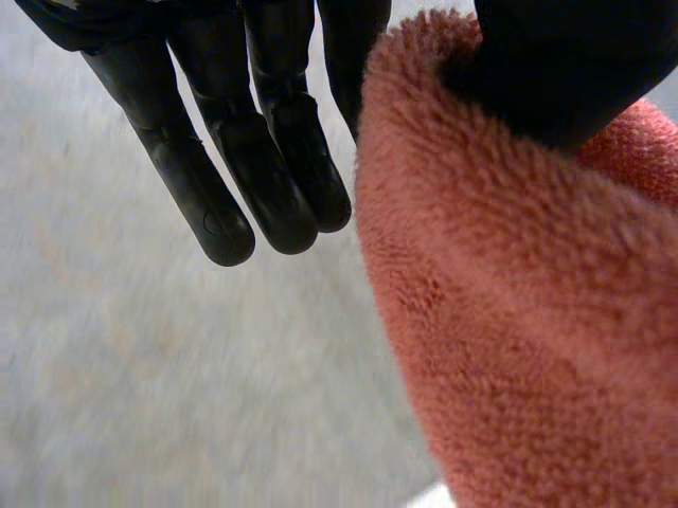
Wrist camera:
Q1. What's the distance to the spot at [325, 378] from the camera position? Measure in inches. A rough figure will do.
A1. 26

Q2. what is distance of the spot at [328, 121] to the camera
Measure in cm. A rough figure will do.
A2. 76

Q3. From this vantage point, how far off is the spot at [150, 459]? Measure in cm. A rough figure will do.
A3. 59

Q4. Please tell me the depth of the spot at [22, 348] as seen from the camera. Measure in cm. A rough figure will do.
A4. 58

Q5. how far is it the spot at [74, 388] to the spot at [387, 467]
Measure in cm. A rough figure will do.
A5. 48

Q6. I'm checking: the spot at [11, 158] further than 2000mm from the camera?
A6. no

